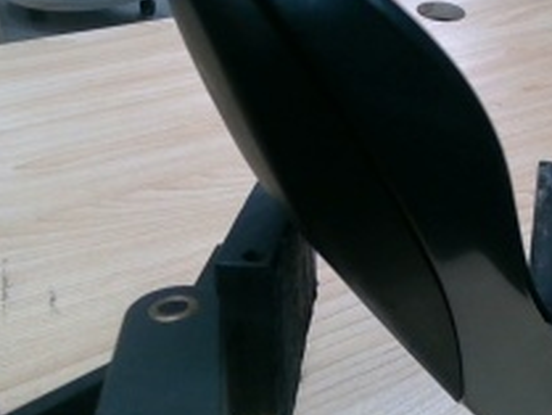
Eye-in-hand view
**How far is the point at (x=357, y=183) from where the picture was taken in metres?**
0.06 metres

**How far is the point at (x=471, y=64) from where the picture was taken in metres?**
0.46 metres

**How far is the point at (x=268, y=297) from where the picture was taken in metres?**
0.08 metres

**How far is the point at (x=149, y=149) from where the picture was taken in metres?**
0.39 metres

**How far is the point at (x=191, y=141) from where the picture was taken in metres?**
0.40 metres

